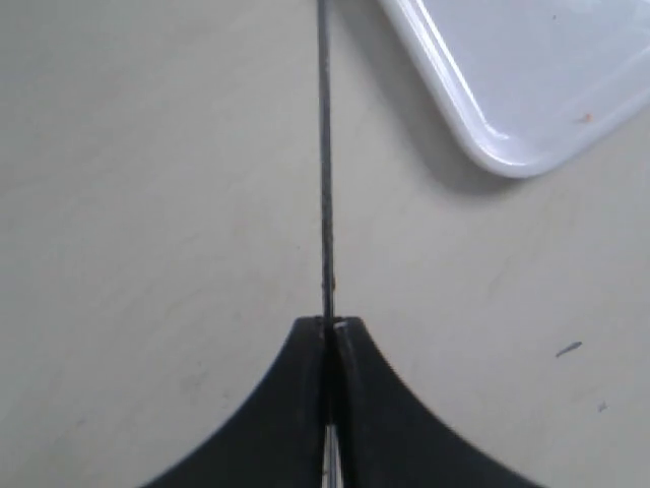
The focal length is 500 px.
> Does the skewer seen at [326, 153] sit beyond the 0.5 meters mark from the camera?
No
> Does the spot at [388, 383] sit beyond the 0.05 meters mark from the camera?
Yes
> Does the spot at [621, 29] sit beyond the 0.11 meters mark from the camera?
Yes
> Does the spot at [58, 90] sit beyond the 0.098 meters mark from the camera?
Yes
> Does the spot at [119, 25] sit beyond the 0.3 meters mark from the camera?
No
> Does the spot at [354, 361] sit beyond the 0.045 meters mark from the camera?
Yes
